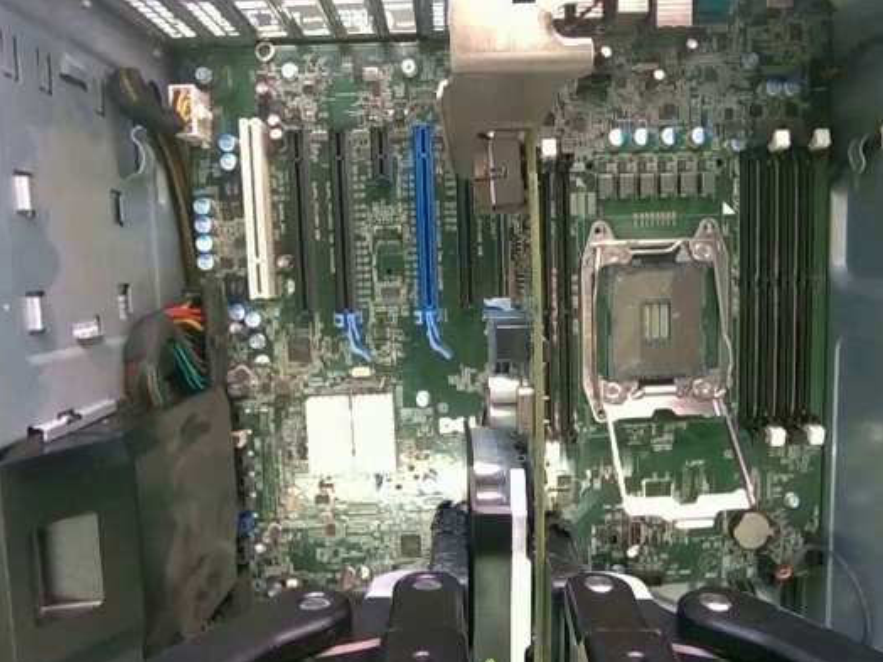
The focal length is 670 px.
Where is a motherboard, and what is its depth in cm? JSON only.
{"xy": [378, 295], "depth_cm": 33.6}
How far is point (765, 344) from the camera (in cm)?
34.0
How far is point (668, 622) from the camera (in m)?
0.101
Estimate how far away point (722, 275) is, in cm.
33.9
